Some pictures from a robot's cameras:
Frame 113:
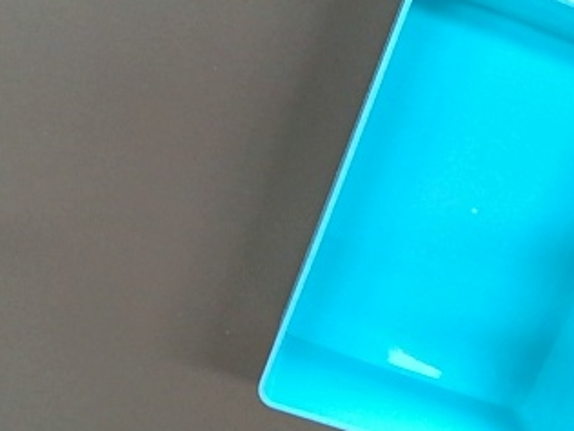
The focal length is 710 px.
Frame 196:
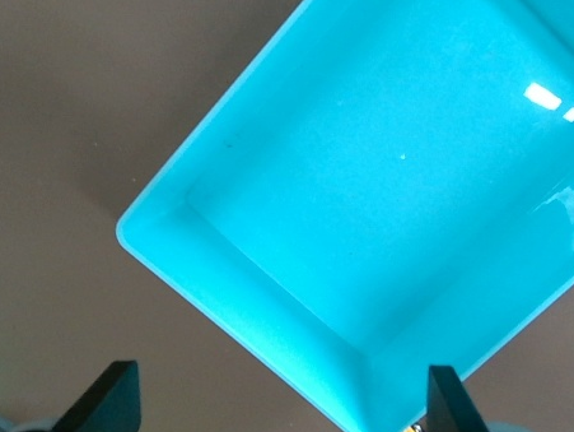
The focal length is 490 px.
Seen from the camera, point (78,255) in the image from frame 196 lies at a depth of 45.0cm.
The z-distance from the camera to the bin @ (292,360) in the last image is 35.7cm.
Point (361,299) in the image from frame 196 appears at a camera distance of 42.6cm.
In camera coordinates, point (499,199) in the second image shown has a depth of 38.8cm.
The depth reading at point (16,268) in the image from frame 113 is 58.3cm.
